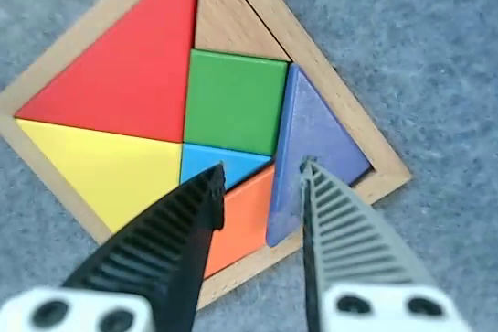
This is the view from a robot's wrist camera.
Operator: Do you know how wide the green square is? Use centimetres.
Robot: 3.5 cm
